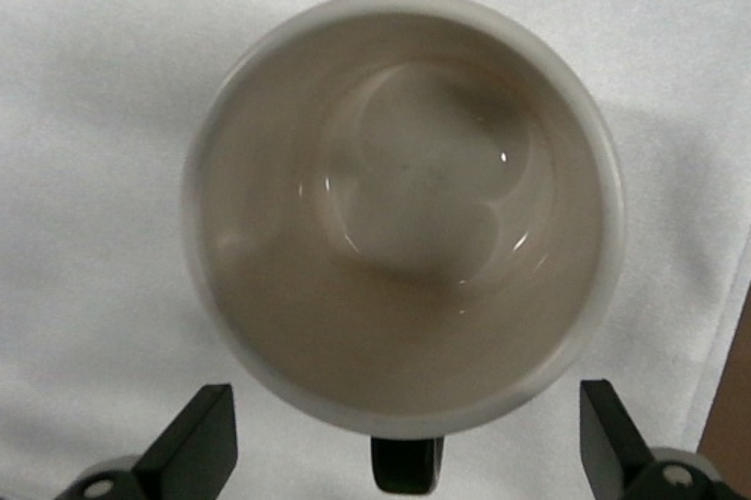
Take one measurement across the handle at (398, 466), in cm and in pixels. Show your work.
Real size: about 1.9 cm
Edges: (371, 466), (441, 466)
Size in pixels = 441 - 371 = 70 px
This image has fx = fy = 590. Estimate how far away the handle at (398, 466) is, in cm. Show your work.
Depth = focal length * real size / size in pixels = 590 * 1.9 / 70 = 16.0 cm
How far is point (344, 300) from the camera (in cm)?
17.8
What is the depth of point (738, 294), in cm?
19.9
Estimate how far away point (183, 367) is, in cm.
21.3
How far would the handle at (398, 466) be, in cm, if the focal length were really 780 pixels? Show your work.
Depth = focal length * real size / size in pixels = 780 * 1.9 / 70 = 21.2 cm
